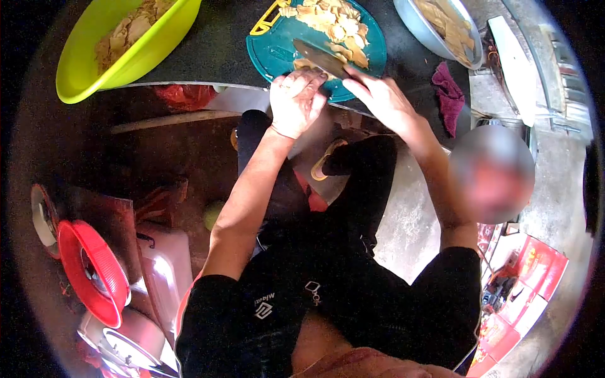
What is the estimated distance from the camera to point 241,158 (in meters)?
0.518

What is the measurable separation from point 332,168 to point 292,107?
0.660 metres

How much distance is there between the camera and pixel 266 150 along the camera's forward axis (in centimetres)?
34.2

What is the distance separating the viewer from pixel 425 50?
0.339m

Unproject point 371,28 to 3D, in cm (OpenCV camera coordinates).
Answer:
(15.3, -35.4, 30.1)

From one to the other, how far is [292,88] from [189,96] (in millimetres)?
493

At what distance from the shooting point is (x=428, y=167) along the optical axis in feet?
0.865

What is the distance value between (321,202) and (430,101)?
17.89 inches

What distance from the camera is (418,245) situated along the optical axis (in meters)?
1.333

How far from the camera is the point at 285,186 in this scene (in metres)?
0.583

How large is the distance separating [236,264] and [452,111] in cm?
61.5

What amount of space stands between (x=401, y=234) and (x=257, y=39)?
1426 mm

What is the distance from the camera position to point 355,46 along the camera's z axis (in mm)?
306

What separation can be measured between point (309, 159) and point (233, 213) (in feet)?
2.468

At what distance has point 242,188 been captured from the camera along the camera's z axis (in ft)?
1.084

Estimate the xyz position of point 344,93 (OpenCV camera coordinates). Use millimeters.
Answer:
(78, -179, 331)

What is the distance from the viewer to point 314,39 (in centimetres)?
29.3

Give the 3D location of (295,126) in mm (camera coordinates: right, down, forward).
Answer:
(-12, -108, 329)
